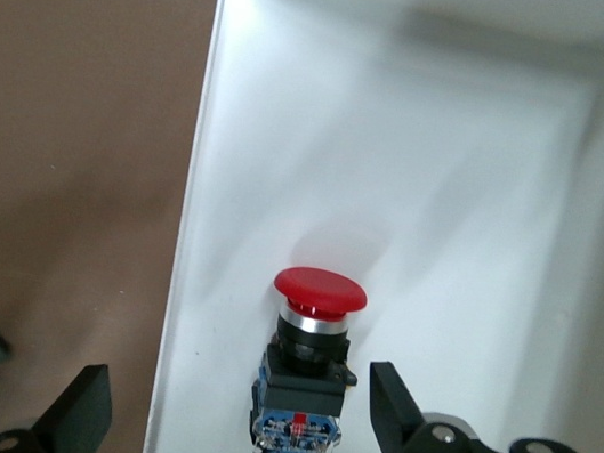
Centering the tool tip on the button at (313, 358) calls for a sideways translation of 29 millimeters right.
